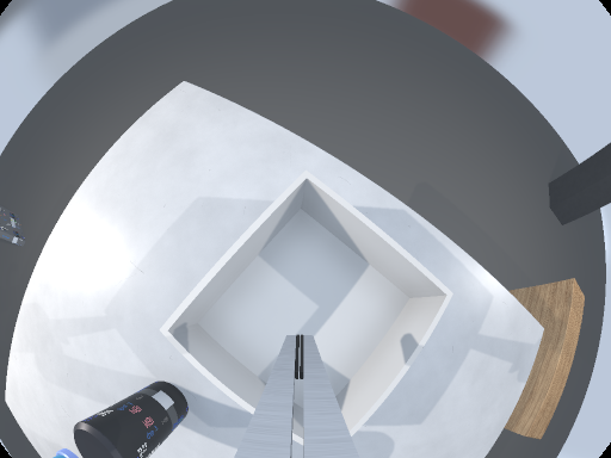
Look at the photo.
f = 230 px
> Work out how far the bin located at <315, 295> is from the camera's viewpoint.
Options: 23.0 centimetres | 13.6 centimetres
23.0 centimetres
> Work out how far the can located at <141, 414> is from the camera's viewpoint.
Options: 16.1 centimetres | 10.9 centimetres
10.9 centimetres
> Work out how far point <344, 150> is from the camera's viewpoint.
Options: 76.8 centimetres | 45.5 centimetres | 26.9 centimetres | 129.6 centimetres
129.6 centimetres
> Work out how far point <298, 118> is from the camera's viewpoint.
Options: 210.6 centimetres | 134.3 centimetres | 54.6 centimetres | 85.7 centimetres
134.3 centimetres
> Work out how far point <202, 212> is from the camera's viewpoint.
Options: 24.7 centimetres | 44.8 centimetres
24.7 centimetres
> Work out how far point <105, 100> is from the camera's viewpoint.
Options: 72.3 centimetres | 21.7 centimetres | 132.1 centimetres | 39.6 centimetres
132.1 centimetres
